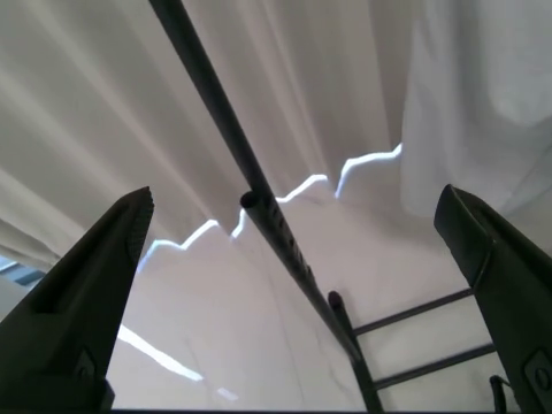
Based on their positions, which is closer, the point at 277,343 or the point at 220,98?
the point at 220,98

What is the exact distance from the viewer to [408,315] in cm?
103.0

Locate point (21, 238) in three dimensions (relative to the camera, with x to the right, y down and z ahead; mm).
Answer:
(-896, 111, 1270)

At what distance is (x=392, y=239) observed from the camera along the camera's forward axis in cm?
117.8

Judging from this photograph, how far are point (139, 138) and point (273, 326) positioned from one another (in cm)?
67.8

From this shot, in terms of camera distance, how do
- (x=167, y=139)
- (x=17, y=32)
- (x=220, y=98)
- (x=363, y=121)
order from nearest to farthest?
(x=220, y=98), (x=17, y=32), (x=167, y=139), (x=363, y=121)

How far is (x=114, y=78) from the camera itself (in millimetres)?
905

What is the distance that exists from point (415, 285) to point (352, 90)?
607mm

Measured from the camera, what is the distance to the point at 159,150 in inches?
42.14

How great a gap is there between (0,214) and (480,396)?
1.455 meters

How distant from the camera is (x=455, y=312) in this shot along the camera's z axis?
998 millimetres

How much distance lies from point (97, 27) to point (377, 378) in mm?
1092

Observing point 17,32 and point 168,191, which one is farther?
point 168,191

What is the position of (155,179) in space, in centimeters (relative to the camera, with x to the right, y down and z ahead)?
(-38.7, -8.7, 118.7)

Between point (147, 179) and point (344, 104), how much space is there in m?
0.666

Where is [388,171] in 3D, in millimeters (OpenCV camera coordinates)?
(391, -123, 1320)

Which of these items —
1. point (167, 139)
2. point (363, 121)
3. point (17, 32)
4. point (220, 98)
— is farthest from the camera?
point (363, 121)

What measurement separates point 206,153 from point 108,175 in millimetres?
308

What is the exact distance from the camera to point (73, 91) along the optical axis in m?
0.917

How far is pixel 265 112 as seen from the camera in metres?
1.133

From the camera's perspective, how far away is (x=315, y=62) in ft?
3.405

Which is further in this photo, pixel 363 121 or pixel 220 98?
pixel 363 121

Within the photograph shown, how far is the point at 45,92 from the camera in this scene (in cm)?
90.1
